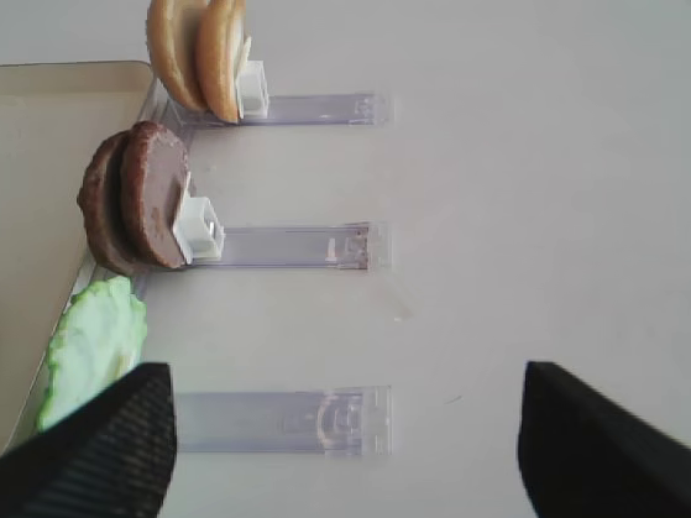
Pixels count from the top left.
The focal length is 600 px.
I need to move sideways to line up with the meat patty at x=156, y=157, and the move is 0.110 metres left.
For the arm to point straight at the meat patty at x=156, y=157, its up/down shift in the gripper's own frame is 0.002 metres up.
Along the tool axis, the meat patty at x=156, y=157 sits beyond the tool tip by 0.252 metres.
